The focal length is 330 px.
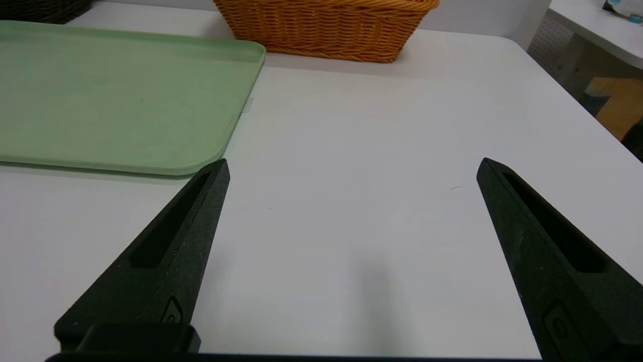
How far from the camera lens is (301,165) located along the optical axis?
0.917ft

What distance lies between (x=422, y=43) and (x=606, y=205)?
35.0 centimetres

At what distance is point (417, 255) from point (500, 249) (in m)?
0.061

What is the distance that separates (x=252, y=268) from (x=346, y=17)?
32.3cm

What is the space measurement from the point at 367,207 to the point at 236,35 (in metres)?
0.328

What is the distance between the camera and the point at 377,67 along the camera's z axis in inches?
17.19

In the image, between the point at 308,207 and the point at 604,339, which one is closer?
the point at 604,339

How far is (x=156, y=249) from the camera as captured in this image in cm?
8.1

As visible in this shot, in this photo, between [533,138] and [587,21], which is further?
[587,21]

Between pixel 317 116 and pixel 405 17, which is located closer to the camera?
pixel 317 116

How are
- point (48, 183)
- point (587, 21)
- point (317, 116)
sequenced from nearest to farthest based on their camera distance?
1. point (48, 183)
2. point (317, 116)
3. point (587, 21)

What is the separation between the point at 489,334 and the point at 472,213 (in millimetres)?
95

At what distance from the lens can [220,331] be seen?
0.176 metres

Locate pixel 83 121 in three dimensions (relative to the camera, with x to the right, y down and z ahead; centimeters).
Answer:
(-22.5, -5.8, 30.2)

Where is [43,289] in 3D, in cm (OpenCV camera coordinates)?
(-16.2, 6.1, 18.7)

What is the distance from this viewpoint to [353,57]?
0.441 meters

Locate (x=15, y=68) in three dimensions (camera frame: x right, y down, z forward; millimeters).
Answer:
(-348, -130, 366)

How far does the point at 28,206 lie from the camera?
0.748ft

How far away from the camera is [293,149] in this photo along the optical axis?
29.6 cm

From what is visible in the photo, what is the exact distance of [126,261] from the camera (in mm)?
73

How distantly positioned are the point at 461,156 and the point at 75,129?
356mm

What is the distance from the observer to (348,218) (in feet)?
0.788

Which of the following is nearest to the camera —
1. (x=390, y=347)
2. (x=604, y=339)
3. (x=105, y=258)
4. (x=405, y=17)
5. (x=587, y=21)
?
(x=604, y=339)
